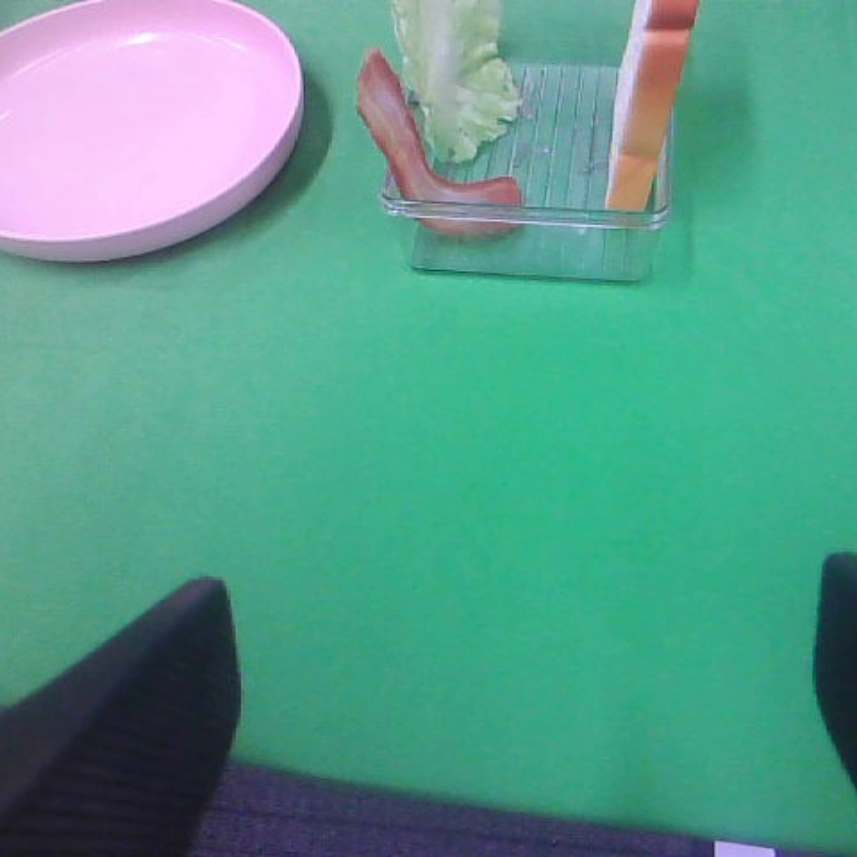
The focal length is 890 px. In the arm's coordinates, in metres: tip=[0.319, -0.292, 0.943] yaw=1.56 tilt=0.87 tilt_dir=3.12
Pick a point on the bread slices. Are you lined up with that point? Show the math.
Bread slices: at (654, 91)
Where the gripper would land if lowered straight down: (490, 790)
Offset right in the picture ≈ 0.061 m
Offset up in the picture ≈ 0.246 m
Picture right, in the arm's axes = (cos(yaw), sin(yaw)) = (cos(1.56), sin(1.56)) = (0.011, 1.000)
Picture up, in the arm's axes = (-sin(yaw), cos(yaw)) = (-1.000, 0.011)
Move = offset right × picture right + offset up × picture up = 0.061 × (0.011, 1.000) + 0.246 × (-1.000, 0.011) = (-0.245, 0.064) m
New position = tip + move = (0.319, -0.292) + (-0.245, 0.064) = (0.074, -0.228) m
Length of the move = √((-0.245)² + 0.064²) = 0.253 m
Lined up (within 0.02 m)? 0.253 ≥ 0.02, so no
